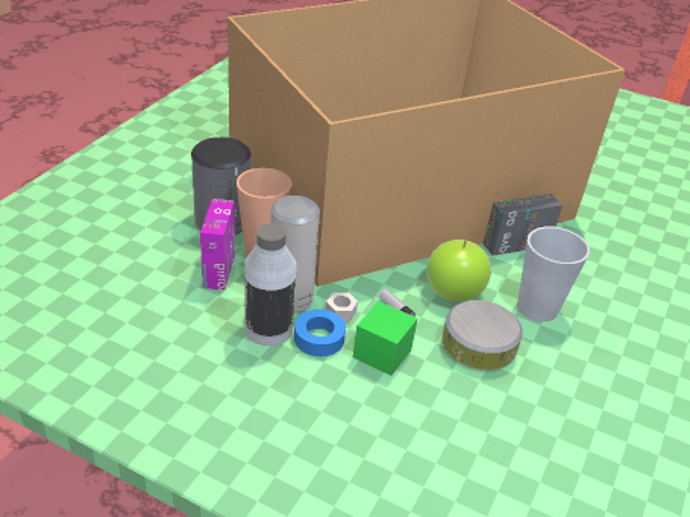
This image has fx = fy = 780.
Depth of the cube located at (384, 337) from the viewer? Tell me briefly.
It's 820mm away.
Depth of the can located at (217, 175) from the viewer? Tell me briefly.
It's 951mm away.
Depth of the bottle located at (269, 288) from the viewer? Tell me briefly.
It's 812mm away.
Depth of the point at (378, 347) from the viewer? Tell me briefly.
It's 831mm away.
